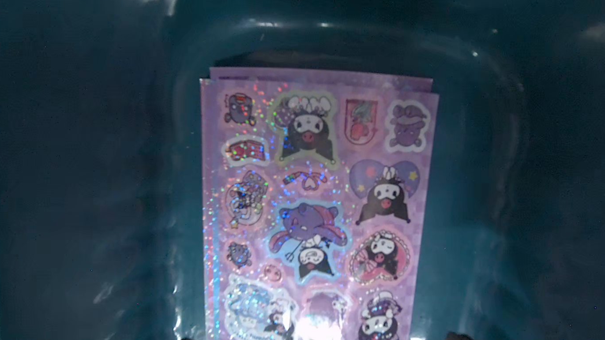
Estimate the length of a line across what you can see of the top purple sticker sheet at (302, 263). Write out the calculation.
True span ≈ 9.0 cm
Endpoints: (204, 263), (417, 263)
Span in pixels = 417 - 204 = 213 px
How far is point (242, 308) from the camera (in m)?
0.13
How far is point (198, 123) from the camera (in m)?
0.12
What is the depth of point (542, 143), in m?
0.11
